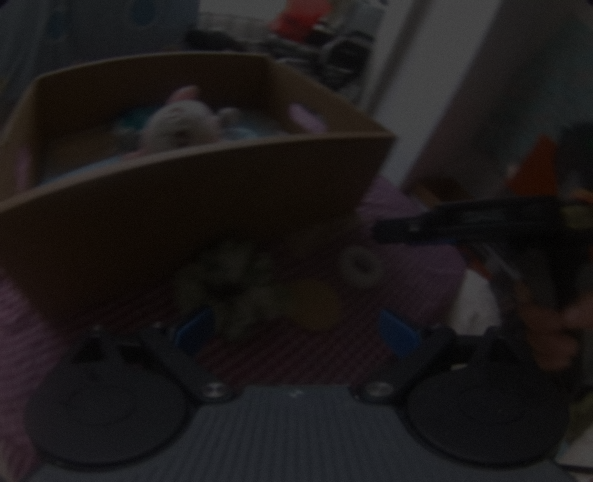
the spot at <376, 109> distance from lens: 41 in
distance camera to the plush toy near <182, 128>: 9 in
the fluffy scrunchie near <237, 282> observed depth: 8 in
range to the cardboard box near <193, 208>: 7 in
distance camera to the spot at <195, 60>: 12 in
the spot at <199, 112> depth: 9 in
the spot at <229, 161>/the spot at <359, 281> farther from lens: the spot at <359, 281>
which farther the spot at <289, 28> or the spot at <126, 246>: the spot at <289, 28>
